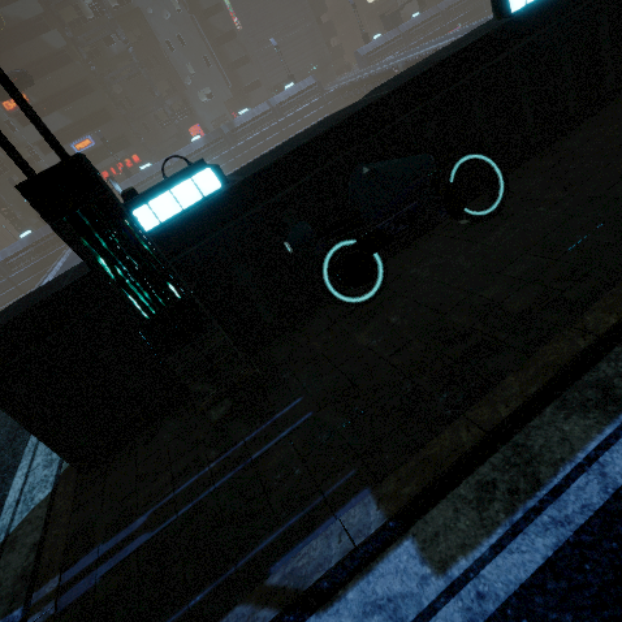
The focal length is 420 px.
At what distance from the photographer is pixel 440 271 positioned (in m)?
5.21

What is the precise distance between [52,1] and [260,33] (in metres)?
21.4

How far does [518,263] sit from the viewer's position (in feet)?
14.9

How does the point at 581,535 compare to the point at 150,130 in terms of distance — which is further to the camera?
the point at 150,130

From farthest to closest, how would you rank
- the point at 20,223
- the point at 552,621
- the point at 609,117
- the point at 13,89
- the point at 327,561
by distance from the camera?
1. the point at 20,223
2. the point at 609,117
3. the point at 13,89
4. the point at 327,561
5. the point at 552,621

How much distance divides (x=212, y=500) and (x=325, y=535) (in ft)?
4.49

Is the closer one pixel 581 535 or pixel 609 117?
pixel 581 535

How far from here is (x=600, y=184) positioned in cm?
503

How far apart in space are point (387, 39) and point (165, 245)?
52.6 meters

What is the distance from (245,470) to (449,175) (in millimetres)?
4407

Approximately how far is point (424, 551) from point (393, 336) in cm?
236

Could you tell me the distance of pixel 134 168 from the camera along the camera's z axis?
5287cm

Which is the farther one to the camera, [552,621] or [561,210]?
[561,210]

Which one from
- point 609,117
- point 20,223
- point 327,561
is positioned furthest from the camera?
point 20,223

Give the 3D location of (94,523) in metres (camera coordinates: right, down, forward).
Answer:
(-2.26, 2.24, 4.54)

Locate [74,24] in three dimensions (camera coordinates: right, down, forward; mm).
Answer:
(-25034, -30696, 46924)

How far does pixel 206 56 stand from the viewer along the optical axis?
5202cm

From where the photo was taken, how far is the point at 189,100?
5264cm

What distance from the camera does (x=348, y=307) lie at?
5.60 metres

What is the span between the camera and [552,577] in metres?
2.17

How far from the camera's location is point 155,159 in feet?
168

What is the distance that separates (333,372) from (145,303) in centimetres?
219

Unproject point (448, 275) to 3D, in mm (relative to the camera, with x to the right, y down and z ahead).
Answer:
(1717, -442, 5049)
